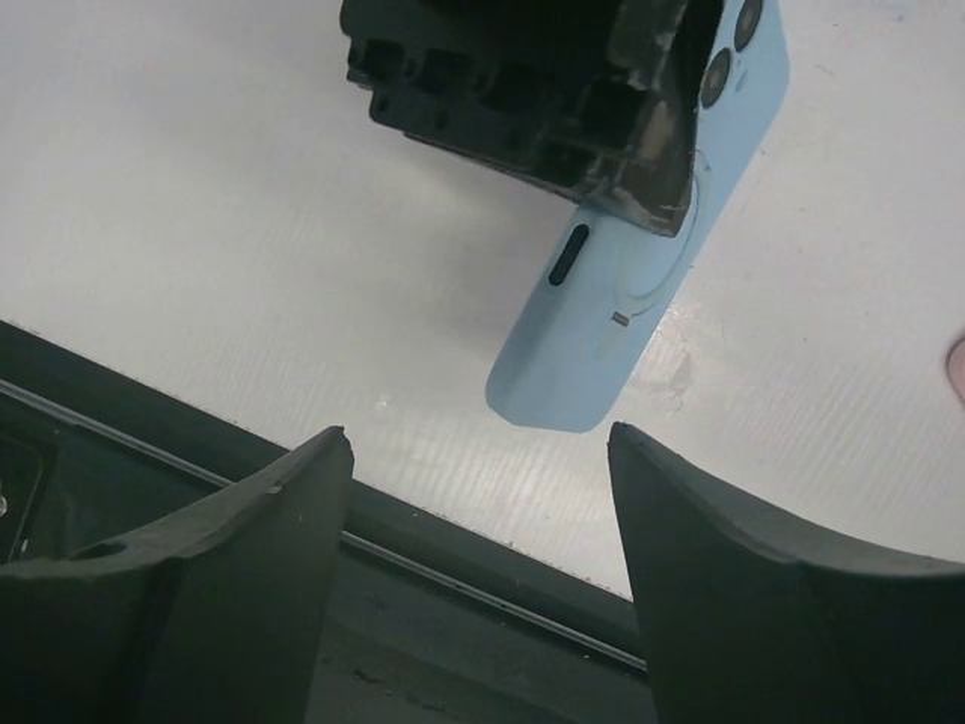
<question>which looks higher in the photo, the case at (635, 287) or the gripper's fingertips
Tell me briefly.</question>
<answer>The case at (635, 287) is higher in the photo.</answer>
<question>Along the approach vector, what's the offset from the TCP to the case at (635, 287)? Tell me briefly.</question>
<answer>About 5.9 centimeters, forward only.</answer>
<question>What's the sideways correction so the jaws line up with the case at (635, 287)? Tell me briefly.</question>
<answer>For the case at (635, 287): 5.0 centimeters right.</answer>
